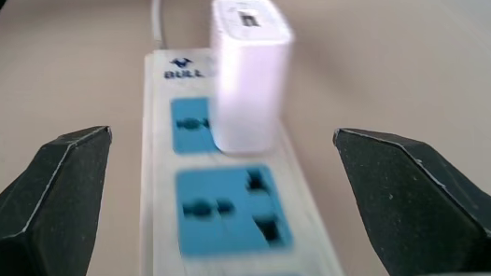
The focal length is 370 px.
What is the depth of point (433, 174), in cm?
6.7
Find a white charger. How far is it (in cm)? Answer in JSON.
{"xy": [251, 33], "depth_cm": 13.3}
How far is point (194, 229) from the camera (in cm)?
13.2
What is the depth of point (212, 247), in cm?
12.7
